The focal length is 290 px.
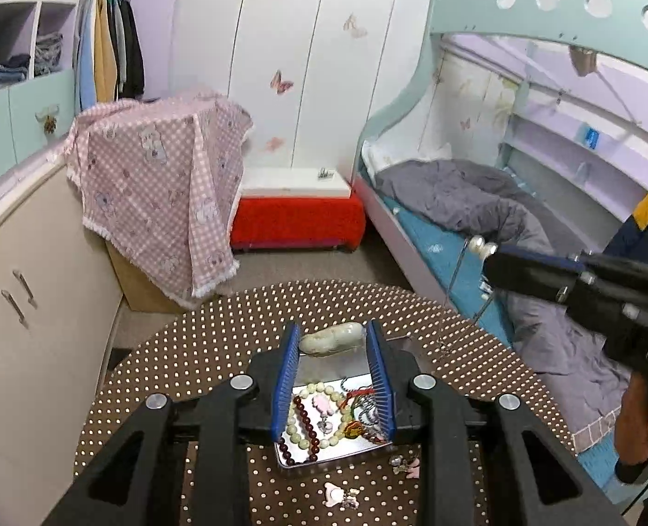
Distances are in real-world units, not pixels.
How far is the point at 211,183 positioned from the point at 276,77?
0.864 metres

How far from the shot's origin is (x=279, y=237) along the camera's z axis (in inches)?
57.80

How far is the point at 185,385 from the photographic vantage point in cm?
24.9

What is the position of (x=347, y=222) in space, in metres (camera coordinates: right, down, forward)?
(0.124, -0.214, 1.506)

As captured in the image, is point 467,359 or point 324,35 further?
point 324,35

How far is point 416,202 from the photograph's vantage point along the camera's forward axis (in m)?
1.242

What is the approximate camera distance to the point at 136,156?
0.700 metres

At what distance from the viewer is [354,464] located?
0.695 feet

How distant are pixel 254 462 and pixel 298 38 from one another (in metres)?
1.618

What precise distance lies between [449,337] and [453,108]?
174.2 cm

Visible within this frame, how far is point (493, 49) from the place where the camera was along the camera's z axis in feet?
4.022

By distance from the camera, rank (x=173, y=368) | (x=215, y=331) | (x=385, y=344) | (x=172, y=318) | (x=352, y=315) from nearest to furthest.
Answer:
(x=385, y=344) < (x=173, y=368) < (x=215, y=331) < (x=352, y=315) < (x=172, y=318)

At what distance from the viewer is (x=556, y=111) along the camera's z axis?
121.7 centimetres

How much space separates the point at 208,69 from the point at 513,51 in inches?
62.98

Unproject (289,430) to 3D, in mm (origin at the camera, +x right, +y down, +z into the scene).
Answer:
(-32, 152, 225)

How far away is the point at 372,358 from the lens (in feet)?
0.325

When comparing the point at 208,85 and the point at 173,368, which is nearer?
the point at 173,368

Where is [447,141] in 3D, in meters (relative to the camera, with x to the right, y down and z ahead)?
(0.826, -0.815, 1.666)

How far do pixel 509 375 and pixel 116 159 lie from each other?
1088mm

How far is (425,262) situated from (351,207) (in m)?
0.580

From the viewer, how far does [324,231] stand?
1.507 metres

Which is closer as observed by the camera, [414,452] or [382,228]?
[414,452]

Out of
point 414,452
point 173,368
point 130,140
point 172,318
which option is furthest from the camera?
point 172,318
